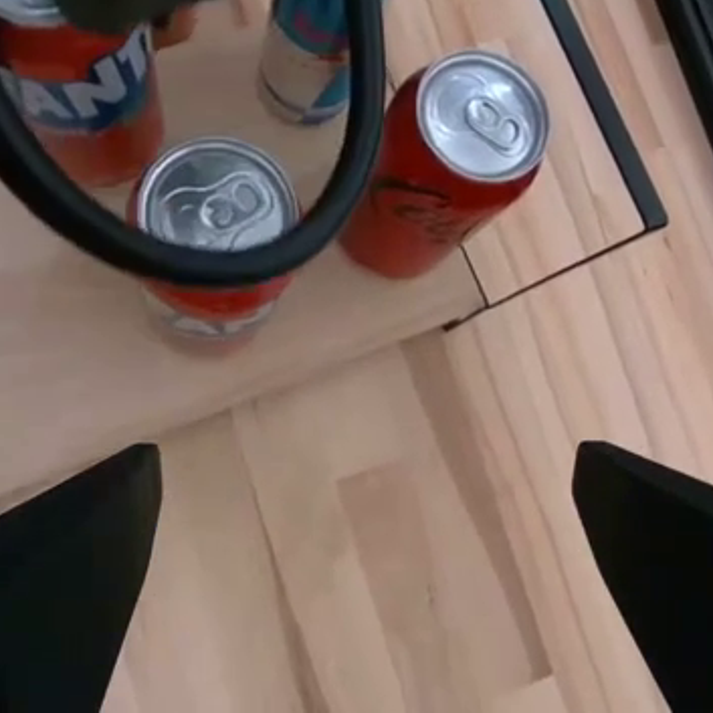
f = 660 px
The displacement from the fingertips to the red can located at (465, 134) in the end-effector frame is 4.6 centimeters right, 4.6 centimeters up and 16.4 centimeters forward.
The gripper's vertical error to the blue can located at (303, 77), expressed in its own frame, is 6.9 centimeters up.
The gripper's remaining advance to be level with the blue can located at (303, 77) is 25.3 centimeters.
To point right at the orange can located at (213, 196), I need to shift 4.6 centimeters left and 2.7 centimeters up.
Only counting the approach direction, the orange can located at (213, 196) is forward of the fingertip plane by 13.3 centimeters.
